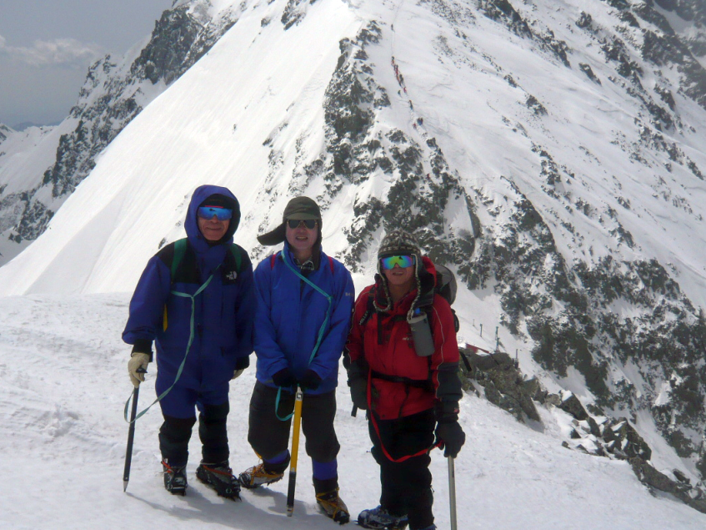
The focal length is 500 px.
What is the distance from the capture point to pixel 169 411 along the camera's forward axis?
3846 mm

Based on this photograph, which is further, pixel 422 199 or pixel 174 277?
pixel 422 199

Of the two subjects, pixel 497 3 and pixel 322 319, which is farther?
pixel 497 3

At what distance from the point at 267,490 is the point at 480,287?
25.3m

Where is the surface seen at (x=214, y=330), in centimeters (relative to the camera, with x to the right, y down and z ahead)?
(-106, 50, 380)

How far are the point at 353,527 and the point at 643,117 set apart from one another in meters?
68.3

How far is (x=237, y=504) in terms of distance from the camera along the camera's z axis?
12.9 ft

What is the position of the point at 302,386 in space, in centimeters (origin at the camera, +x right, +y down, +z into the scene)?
(-38, 91, 380)

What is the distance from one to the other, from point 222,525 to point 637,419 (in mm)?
31619

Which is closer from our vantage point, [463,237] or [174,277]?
[174,277]

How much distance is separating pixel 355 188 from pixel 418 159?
13.1 ft

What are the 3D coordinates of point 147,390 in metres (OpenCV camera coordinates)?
(-2.63, 1.60, 6.32)

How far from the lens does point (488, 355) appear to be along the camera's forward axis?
13362 millimetres

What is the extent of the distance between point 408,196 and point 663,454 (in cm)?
1975

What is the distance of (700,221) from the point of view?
4756cm

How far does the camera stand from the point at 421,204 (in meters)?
27.7

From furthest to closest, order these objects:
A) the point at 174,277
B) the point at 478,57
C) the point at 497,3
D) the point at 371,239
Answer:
the point at 497,3, the point at 478,57, the point at 371,239, the point at 174,277

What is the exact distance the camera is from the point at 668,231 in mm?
41028

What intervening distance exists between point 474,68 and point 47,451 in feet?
140

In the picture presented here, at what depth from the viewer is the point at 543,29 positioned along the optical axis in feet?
211

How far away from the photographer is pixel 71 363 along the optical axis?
6488mm

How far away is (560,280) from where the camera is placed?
96.1 ft

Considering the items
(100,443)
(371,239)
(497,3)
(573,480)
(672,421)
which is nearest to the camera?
(100,443)
